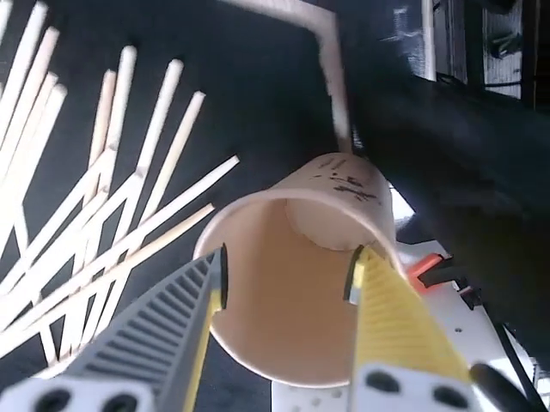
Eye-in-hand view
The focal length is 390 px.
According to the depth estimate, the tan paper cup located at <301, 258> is 0.212m from the camera.
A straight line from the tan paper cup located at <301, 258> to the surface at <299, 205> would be 0.031m long.
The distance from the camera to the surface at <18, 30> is 0.190m.
